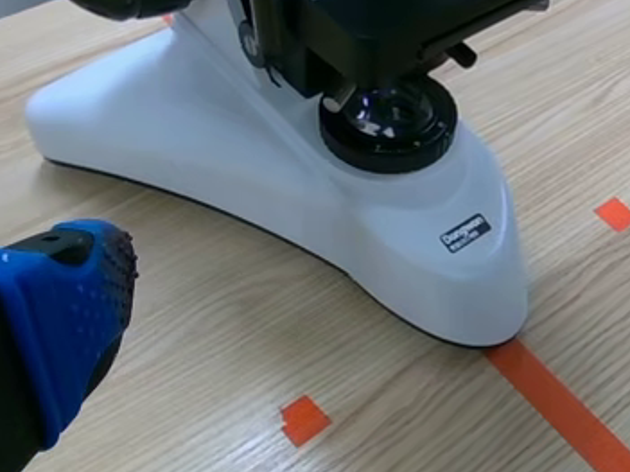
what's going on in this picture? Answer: a microscope stands on a wood-grain table marked with bits of tape, with part of a gripper showing at the left edge.
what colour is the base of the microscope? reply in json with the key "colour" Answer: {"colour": "white"}
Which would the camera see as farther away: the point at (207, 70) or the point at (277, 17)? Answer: the point at (207, 70)
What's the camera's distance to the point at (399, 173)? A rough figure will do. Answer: 33 centimetres
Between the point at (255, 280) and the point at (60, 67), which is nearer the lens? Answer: the point at (255, 280)
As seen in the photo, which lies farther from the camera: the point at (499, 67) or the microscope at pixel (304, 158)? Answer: the point at (499, 67)
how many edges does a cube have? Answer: a cube has 12 edges.
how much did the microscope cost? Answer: can't tell from the photo
